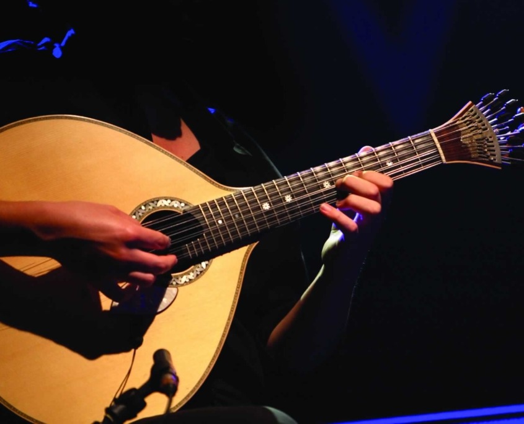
Is it the guitar neck seen at <320, 186> or the microphone seen at <164, 373> that's farther from the camera?
the guitar neck
For real, which is bigger: the fret wire seen at <208, 227> or the guitar neck seen at <320, 186>?
the guitar neck
What is the real-world size of the guitar soundhole seen at <166, 225> at its longest, in inches? A rough figure will do.
4in
the depth at the fret wire seen at <208, 227>, in inches? A rough figure will do.
28in
I'm curious how wide the guitar neck seen at <320, 186> is. In inches, please. A rough figure will do.
2in
If you stretched a string from the microphone seen at <164, 373> straight to the fret wire seen at <208, 227>, how long would it be, in inches? A rough figure will do.
7in
